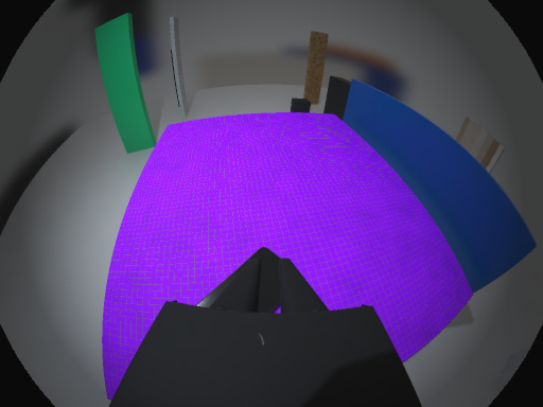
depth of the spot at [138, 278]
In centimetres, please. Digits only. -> 22.3
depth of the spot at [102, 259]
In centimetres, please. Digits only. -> 81.1
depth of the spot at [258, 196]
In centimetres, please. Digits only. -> 35.4
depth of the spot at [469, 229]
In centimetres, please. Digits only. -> 25.5
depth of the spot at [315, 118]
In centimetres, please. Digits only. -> 65.5
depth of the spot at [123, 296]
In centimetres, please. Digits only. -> 19.8
